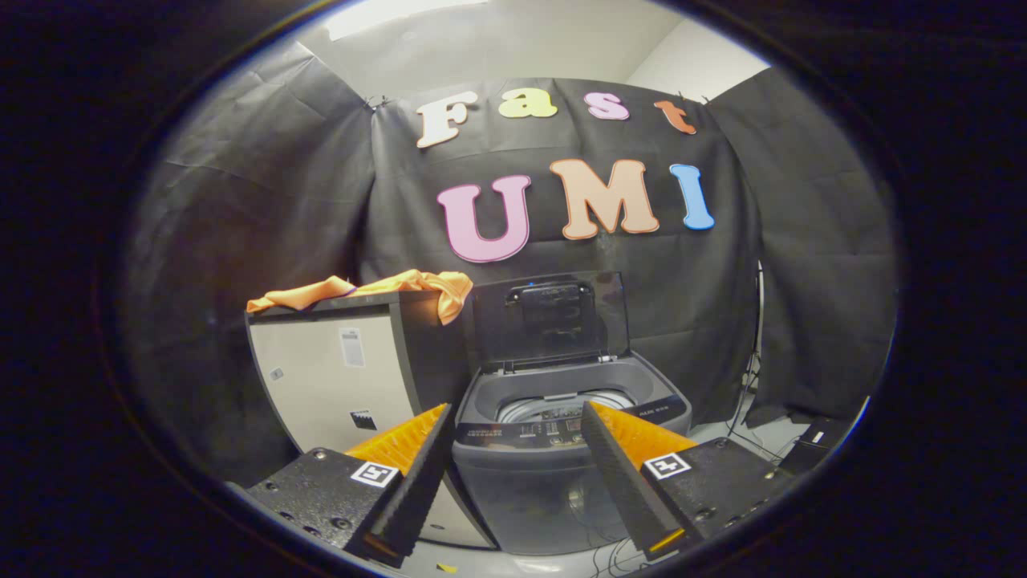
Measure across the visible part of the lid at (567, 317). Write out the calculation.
True size ≈ 36.0 cm
Endpoints: (474, 328), (625, 311)
Apparent size = √((625 - 474)² + (328 - 311)²) = 152 px
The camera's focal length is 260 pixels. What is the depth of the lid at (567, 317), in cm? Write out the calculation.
Depth = focal length × true size / apparent size = 260 × 36.0 / 152 = 61.6 cm
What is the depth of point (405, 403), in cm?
29.6
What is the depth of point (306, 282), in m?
0.593
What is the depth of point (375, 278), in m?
0.858
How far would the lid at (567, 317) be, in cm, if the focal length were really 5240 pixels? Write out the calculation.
Depth = focal length × true size / apparent size = 5240 × 36.0 / 152 = 1241.1 cm
